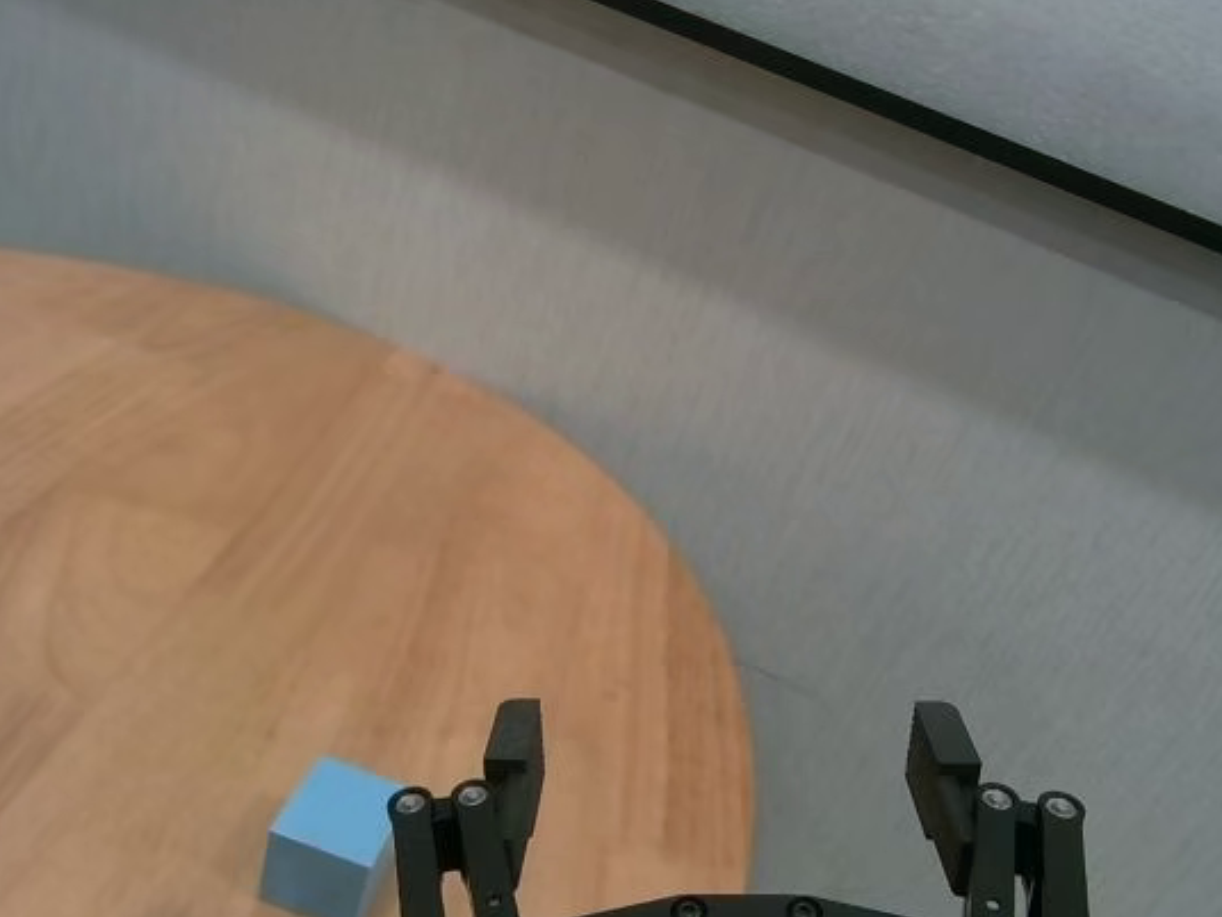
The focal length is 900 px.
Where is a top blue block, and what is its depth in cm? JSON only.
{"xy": [336, 815], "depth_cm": 25.2}
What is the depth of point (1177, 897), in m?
0.606
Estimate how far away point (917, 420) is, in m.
0.528
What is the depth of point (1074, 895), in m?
0.122
